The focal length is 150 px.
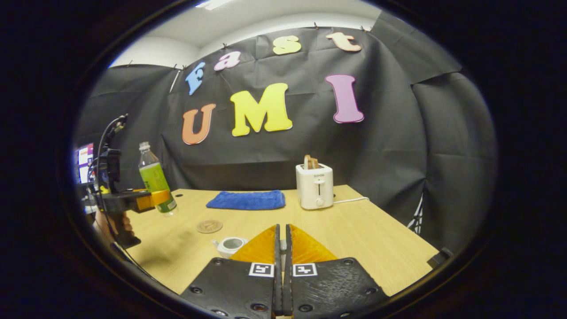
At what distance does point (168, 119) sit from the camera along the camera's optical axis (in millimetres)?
846

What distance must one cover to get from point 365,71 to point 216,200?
110.0 cm

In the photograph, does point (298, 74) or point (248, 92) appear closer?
point (298, 74)

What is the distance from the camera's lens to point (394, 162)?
0.560 metres

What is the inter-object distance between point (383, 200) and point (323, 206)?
0.400 m

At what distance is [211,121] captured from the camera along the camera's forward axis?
795mm

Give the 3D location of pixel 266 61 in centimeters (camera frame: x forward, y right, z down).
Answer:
(70.5, -12.5, -77.0)

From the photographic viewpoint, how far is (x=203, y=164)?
807 mm

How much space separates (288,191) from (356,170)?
0.381 metres

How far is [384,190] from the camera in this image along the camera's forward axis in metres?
0.589

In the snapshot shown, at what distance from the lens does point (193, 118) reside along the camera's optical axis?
824 mm

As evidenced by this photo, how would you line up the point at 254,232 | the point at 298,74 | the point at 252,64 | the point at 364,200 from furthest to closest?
the point at 252,64 → the point at 298,74 → the point at 364,200 → the point at 254,232

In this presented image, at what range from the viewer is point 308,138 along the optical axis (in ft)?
2.239

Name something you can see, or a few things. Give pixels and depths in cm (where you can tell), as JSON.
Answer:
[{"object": "teapot", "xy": [230, 244], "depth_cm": 22.6}, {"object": "bottle", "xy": [154, 179]}, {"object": "coaster", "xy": [209, 227], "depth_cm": 36.4}, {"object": "tabletop", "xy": [363, 235], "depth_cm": 27.8}]

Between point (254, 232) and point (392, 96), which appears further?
point (392, 96)

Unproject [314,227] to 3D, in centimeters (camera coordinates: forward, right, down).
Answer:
(36.6, 8.6, 21.4)

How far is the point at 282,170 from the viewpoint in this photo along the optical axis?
0.732 meters

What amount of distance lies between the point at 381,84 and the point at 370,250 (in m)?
0.854
